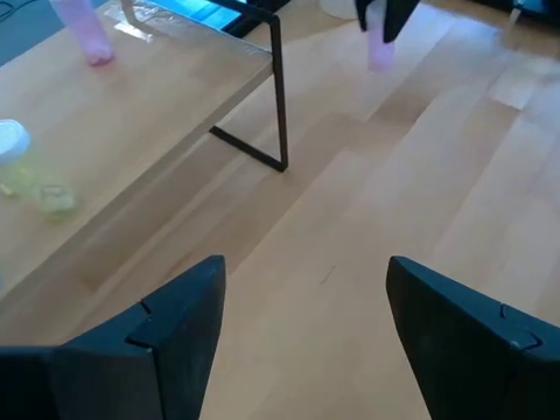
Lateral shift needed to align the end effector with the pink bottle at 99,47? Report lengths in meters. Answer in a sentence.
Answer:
With respect to the gripper tips, the lateral displacement of the pink bottle at 99,47 is 0.151 m to the left.
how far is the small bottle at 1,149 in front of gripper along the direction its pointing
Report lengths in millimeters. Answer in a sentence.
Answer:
The forward offset of the small bottle at 1,149 from the gripper's fingertips along the approach axis is 88 mm.
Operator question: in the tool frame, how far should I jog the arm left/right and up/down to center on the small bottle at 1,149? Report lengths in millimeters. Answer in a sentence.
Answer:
The in-plane displacement from the gripper axis to the small bottle at 1,149 amounts to 144 mm to the left and 22 mm up.
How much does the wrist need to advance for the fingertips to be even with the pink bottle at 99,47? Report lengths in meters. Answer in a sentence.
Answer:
Looking down the gripper's axis, the fingertips are behind the pink bottle at 99,47 by 0.238 m.
